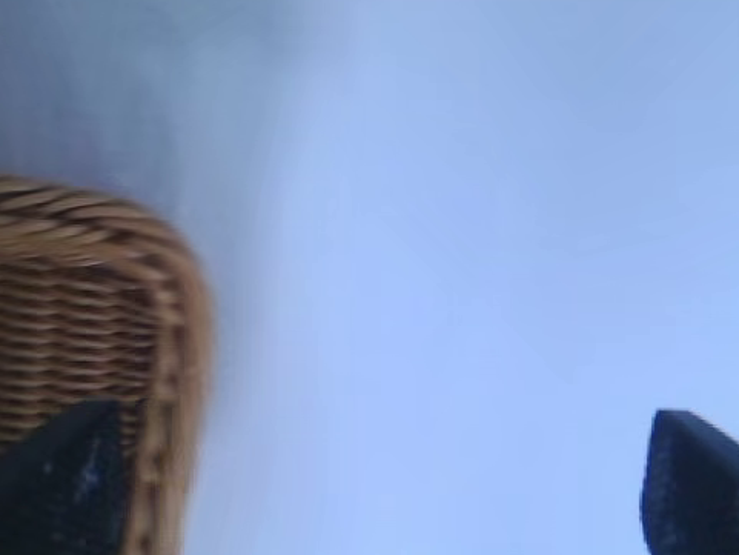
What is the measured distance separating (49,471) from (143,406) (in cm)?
20.7

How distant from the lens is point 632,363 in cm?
29.4

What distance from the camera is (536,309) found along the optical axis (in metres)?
0.290

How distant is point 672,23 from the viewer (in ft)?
0.907

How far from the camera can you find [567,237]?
287 mm

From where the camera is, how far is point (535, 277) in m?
0.288

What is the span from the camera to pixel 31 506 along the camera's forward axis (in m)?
0.092

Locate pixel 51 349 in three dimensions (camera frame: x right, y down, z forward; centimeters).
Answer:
(-11.7, 2.6, 29.4)

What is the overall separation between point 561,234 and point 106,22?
17.9cm

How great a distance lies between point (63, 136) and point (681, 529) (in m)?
0.250

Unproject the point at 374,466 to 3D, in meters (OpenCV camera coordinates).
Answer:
(0.002, 0.072, 0.304)

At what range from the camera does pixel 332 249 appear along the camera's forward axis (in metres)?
0.289

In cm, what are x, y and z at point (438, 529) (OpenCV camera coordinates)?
(2.7, 9.8, 31.0)

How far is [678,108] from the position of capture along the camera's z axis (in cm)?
28.1

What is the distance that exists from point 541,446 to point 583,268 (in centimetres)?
7.1

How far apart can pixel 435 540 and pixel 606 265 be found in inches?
4.94

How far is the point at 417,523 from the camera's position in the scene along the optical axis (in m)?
0.309

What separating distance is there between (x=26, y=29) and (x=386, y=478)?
0.210m
